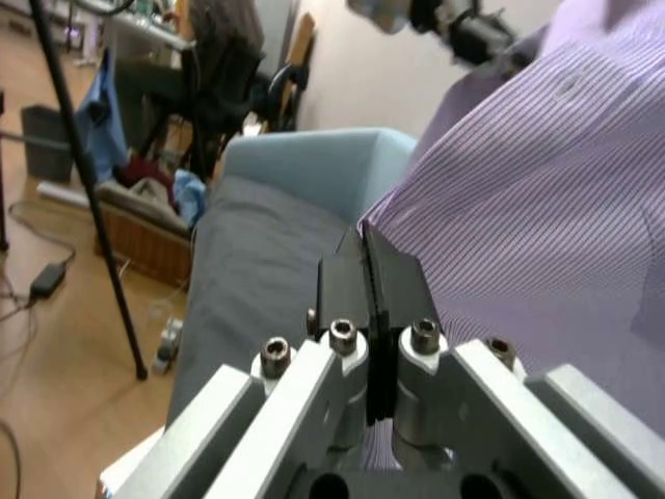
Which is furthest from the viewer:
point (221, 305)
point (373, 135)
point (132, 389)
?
point (373, 135)

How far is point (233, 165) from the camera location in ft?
4.05

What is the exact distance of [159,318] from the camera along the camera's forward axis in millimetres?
1126

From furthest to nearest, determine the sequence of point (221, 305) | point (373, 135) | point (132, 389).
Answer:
point (373, 135) > point (132, 389) > point (221, 305)

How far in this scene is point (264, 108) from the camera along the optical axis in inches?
100.52

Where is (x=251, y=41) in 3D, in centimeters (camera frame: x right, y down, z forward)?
(-38.3, -77.7, 165.1)

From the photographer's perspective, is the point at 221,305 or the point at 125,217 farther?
the point at 125,217

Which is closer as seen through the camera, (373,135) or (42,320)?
(42,320)

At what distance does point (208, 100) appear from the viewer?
164.6cm

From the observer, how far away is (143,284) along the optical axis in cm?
121.2

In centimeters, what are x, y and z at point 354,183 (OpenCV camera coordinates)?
(10.5, -21.2, 140.5)

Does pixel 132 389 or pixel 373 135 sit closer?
pixel 132 389

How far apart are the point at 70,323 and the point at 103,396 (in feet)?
0.83

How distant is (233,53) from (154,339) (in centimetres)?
108.9

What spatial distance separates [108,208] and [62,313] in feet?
1.02

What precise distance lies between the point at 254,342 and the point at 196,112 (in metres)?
1.33

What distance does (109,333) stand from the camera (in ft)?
3.35

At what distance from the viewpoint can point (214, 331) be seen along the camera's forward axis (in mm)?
594

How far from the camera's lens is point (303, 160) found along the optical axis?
1.32m

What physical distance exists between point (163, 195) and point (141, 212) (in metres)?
0.13

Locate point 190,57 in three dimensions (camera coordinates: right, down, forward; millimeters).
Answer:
(-636, -665, 1531)

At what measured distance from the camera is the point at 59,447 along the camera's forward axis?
75.0cm

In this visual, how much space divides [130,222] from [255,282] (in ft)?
2.39
